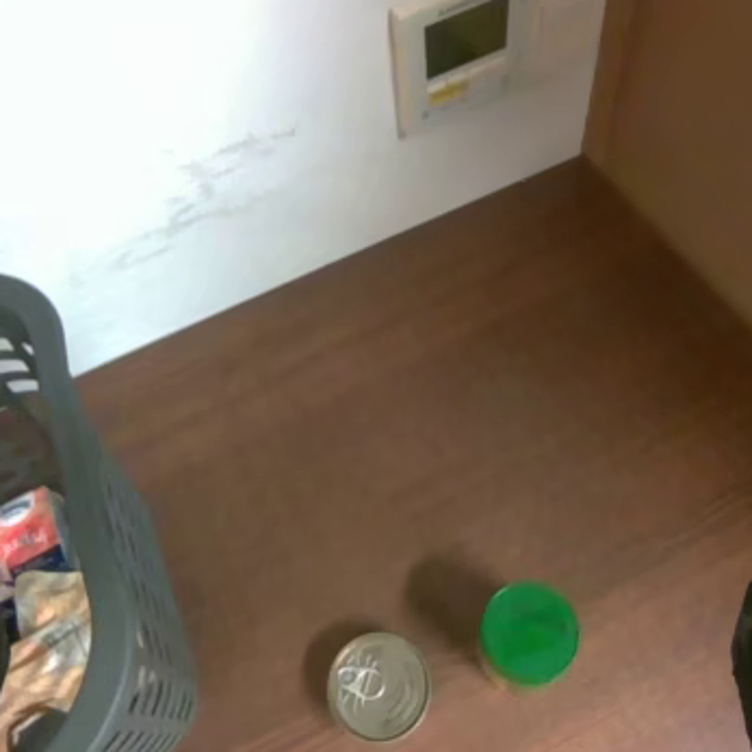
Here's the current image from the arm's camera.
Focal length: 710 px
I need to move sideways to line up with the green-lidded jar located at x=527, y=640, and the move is 10.1 cm to the right.
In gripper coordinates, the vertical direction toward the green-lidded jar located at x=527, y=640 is down.
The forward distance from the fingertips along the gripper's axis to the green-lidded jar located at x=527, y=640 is 28.2 cm.
